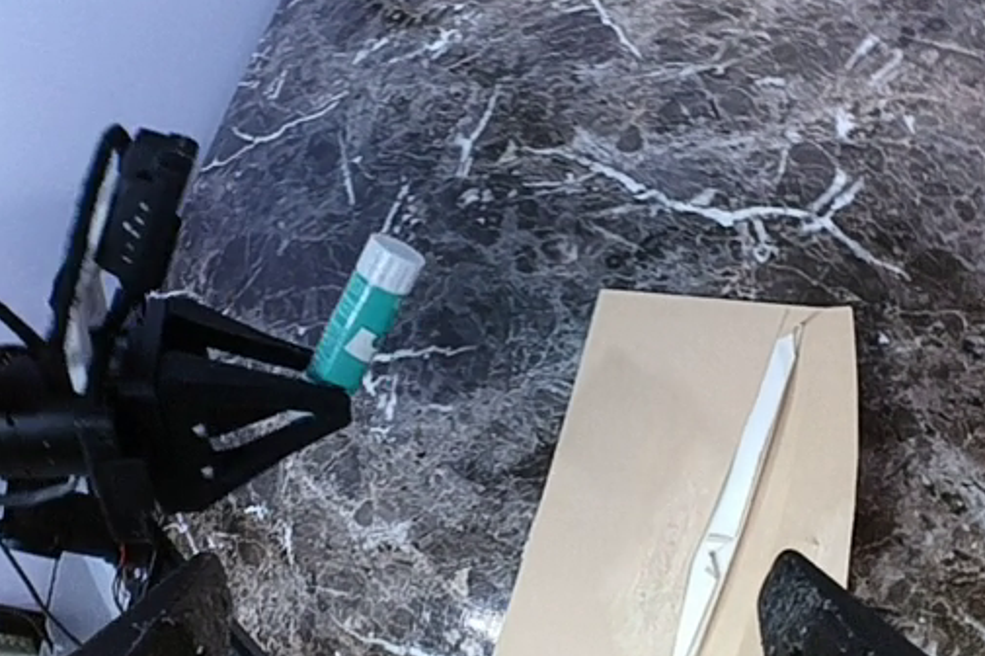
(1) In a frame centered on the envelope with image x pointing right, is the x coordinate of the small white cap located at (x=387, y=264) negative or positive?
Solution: Negative.
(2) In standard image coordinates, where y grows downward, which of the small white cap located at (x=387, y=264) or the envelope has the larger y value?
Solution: The envelope.
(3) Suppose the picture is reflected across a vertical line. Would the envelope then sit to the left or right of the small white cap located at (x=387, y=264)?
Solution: Left.
